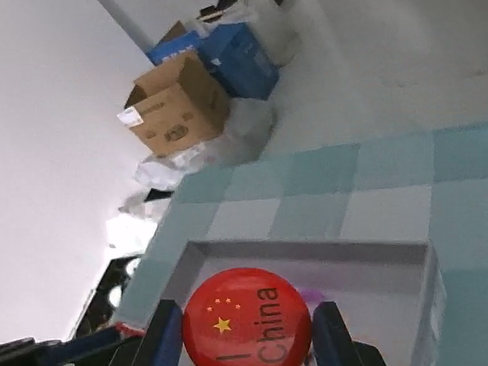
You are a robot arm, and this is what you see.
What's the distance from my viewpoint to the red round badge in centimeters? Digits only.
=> 11.2
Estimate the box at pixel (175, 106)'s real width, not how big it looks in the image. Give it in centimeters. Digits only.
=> 29.3
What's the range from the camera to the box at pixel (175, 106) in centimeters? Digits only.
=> 104.4
